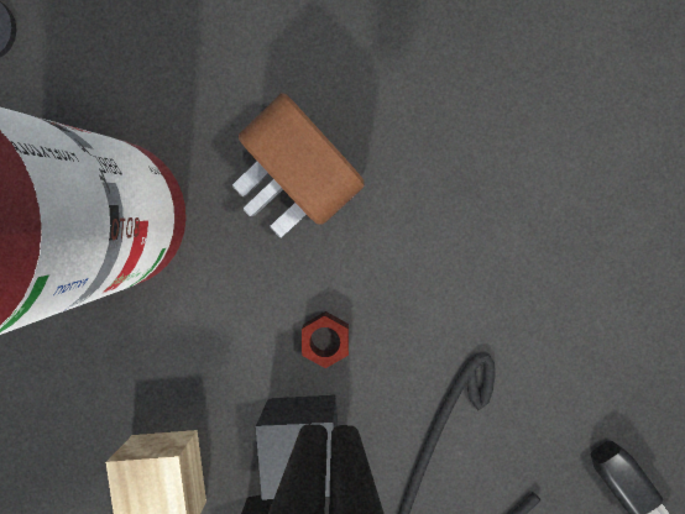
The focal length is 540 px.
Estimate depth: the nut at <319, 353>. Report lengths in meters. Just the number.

0.225

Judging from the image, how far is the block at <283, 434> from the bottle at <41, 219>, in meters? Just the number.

0.122

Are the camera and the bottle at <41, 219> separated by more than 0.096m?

Yes

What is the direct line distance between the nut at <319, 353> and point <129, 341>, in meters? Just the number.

0.085

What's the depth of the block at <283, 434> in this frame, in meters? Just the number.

0.205

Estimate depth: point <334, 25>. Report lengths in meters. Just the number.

0.219

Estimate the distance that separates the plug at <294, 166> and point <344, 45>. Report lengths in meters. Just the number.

0.070

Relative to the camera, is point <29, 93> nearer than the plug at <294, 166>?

No

